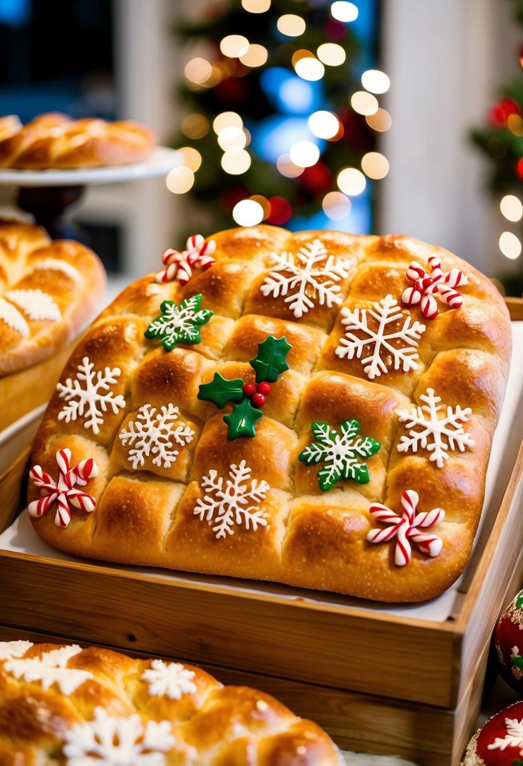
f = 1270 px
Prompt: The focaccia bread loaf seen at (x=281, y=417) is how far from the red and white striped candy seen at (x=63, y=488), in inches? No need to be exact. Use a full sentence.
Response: Measured point to point, the red and white striped candy seen at (x=63, y=488) and the focaccia bread loaf seen at (x=281, y=417) are 6 in apart.

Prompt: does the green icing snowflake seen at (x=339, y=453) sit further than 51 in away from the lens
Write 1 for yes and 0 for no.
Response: 0

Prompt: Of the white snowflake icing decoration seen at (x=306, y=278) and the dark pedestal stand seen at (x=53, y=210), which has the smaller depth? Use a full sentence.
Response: The nearer to the camera, of the white snowflake icing decoration seen at (x=306, y=278) and the dark pedestal stand seen at (x=53, y=210), is the white snowflake icing decoration.

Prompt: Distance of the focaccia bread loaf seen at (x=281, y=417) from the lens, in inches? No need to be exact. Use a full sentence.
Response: The distance between the camera and the focaccia bread loaf seen at (x=281, y=417) comes out to 34 in.

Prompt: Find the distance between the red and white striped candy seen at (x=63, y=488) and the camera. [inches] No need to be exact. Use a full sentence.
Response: From the viewpoint of this photo, the red and white striped candy seen at (x=63, y=488) is 35 in away.

